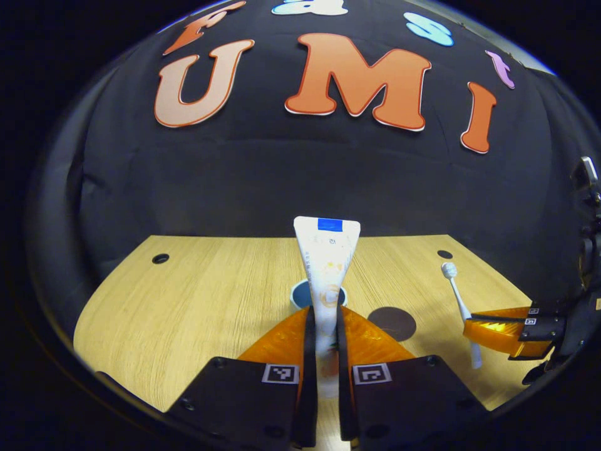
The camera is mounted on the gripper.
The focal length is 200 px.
| point 459,252 vs the coaster at 391,322 nearer | the coaster at 391,322 |
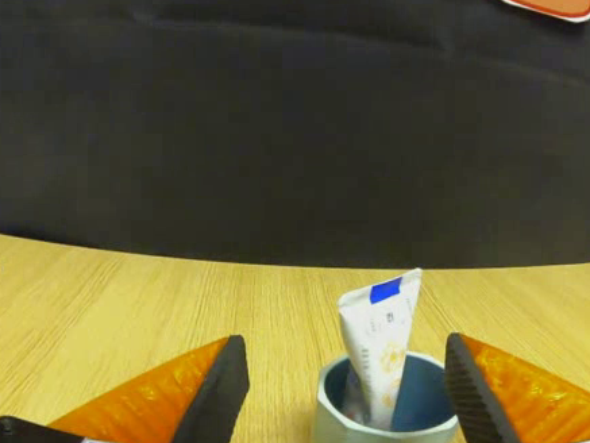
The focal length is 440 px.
| the wooden desktop at 50,342 vs the white toothpaste tube at 385,339 nearer | the white toothpaste tube |
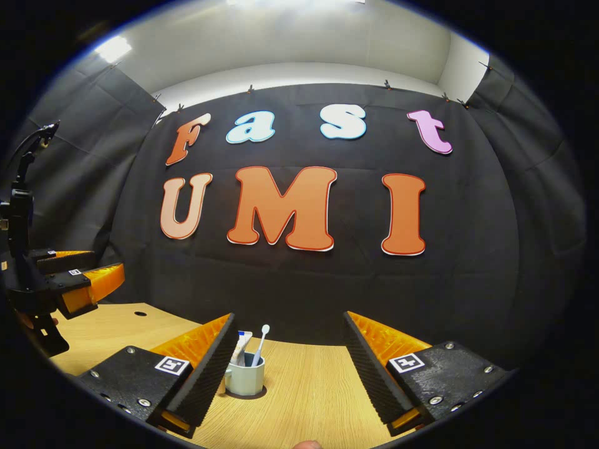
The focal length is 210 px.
| point 163,272 vs point 289,290 nearer | point 289,290 |
